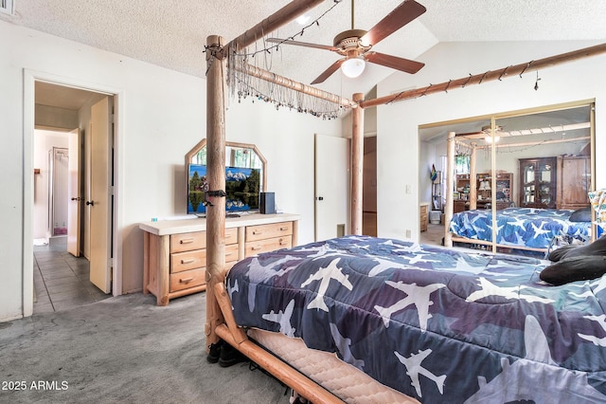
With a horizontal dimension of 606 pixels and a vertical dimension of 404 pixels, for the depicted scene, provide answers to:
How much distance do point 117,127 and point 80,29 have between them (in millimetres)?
855

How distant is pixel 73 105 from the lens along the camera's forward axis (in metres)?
4.41

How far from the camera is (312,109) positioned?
286 centimetres

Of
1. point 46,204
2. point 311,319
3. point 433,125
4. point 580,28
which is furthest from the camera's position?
point 46,204

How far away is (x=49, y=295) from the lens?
3047 mm

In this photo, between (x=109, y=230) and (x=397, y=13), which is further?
(x=109, y=230)

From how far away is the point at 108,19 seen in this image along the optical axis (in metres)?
2.58

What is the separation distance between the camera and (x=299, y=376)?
1.40 metres

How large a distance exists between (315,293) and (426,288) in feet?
1.55

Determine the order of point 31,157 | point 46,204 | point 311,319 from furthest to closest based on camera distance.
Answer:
point 46,204
point 31,157
point 311,319

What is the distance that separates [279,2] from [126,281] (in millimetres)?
3171

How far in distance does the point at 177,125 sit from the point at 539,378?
3.57m

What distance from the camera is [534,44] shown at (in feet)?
11.5

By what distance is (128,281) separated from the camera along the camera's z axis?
124 inches

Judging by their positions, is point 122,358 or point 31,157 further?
point 31,157

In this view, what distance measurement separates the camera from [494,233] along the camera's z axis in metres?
3.78

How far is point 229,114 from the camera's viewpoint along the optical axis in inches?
149

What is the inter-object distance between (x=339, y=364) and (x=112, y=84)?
127 inches

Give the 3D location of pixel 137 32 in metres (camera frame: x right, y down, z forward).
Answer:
(-1.54, -1.58, 2.78)

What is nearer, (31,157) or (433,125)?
(31,157)

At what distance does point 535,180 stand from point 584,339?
3.38m

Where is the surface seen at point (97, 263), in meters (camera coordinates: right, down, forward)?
(-2.31, 0.69, 3.34)

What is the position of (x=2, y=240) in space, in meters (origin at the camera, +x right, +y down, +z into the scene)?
(-2.46, 0.31, 2.44)
